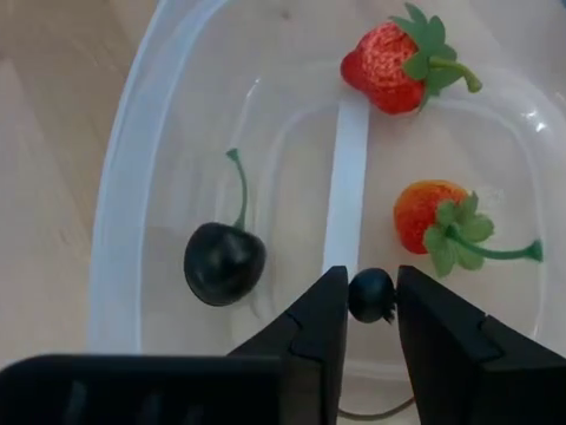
**Question:** From the tips of the fingers, how far forward along the approach axis is the stem, in cm?
**Answer:** 3.5 cm

**Question:** Determine if the stem is positioned left of the end effector. Answer yes or no.
**Answer:** yes

**Question:** Give the horizontal offset in the image from the fingertips to the small dark berry. Give it in cm.
**Answer:** 0.2 cm to the left

